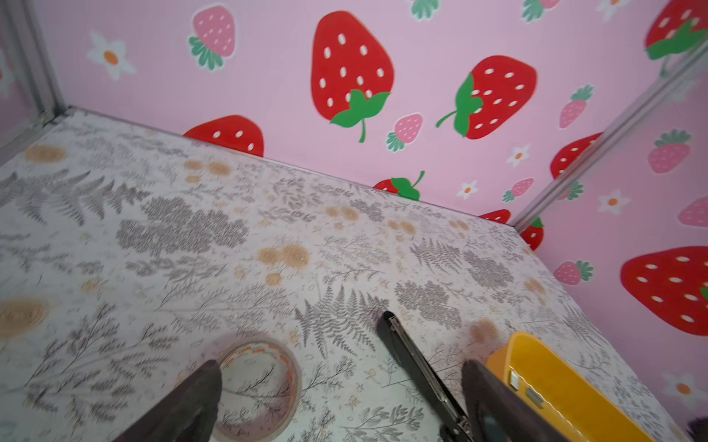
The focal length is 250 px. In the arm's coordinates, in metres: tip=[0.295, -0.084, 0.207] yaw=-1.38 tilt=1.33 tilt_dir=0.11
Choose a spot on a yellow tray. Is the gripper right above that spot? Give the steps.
Yellow tray: at (527, 365)
Where the gripper would land: below the picture
Gap right in the picture: about 0.377 m
Gap up in the picture: about 0.124 m
Picture right, in the arm's axes = (cos(yaw), sin(yaw)) = (cos(-1.38), sin(-1.38)) = (0.190, -0.982)
Picture up, in the arm's axes = (-sin(yaw), cos(yaw)) = (0.982, 0.190)
Move = gap right * picture right + gap up * picture up = 0.377 * (0.190, -0.982) + 0.124 * (0.982, 0.190) = (0.193, -0.347) m
New position = tip + move = (0.295, -0.084) + (0.193, -0.347) = (0.488, -0.431) m
Length of the move = sqrt(0.193^2 + (-0.347)^2) = 0.397 m
Lined up (within 0.02 m)? 0.397 >= 0.02, so no
